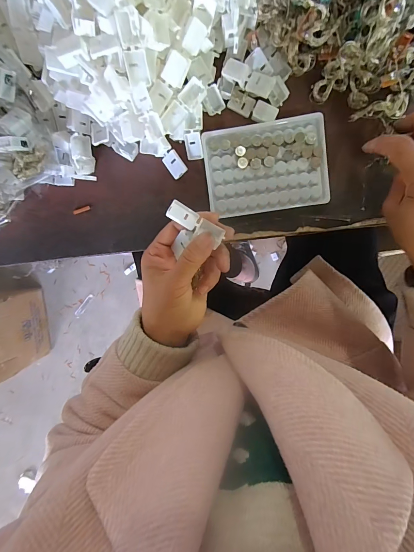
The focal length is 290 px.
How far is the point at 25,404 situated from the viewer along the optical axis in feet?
4.114

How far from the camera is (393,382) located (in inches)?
14.19

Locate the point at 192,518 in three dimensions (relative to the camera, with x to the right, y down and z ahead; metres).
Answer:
(-0.008, 0.139, 0.166)

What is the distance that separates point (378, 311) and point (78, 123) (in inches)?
18.45

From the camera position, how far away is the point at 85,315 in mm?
1158

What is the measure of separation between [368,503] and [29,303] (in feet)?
3.830

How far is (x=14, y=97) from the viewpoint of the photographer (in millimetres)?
285

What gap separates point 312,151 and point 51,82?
27.2 cm

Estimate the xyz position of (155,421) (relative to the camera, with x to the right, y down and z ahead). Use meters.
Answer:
(-0.041, 0.118, 0.234)

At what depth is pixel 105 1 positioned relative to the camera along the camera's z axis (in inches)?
9.08

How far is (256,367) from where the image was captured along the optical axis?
9.17 inches

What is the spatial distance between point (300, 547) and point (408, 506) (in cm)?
6.3

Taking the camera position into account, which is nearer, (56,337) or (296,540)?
(296,540)

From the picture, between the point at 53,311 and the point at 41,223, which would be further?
the point at 53,311

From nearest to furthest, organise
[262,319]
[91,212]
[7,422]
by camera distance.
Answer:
[91,212] < [262,319] < [7,422]

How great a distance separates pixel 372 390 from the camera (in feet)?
0.708

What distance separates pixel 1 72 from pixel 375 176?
388 millimetres

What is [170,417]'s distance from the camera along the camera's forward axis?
0.759 ft

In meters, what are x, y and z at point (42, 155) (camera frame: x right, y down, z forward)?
(-0.176, -0.129, 0.309)

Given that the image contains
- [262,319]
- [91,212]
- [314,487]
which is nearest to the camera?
[314,487]

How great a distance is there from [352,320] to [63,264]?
1.059 m

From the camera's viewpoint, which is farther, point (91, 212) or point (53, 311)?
point (53, 311)

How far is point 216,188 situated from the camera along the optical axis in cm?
32.7
